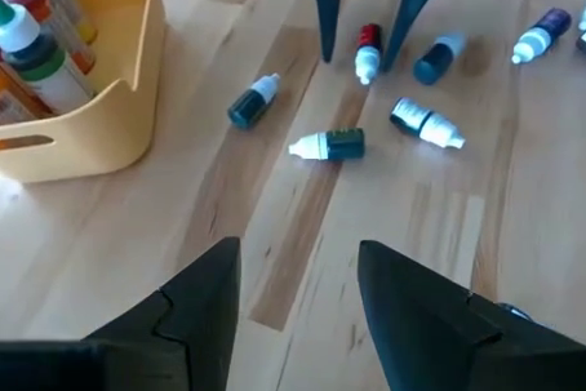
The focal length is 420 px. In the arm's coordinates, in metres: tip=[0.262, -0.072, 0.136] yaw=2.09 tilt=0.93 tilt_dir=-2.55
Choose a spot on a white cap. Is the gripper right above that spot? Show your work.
White cap: at (14, 35)
Spot straight below the gripper: (315, 365)
Gap right in the picture ≈ -0.171 m
Gap up in the picture ≈ 0.175 m
Picture right, in the arm's axes = (cos(yaw), sin(yaw)) = (cos(2.09), sin(2.09)) = (-0.496, 0.868)
Picture up, in the arm's axes = (-sin(yaw), cos(yaw)) = (-0.868, -0.496)
Move = gap right · picture right + gap up · picture up = -0.171 · (-0.496, 0.868) + 0.175 · (-0.868, -0.496) = (-0.067, -0.235) m
Goal = tip + move = (0.262, -0.072) + (-0.067, -0.235) = (0.195, -0.307) m
Distance to move = √((-0.067)² + (-0.235)²) = 0.244 m
Lined up (within 0.02 m)? 0.244 ≥ 0.02, so no
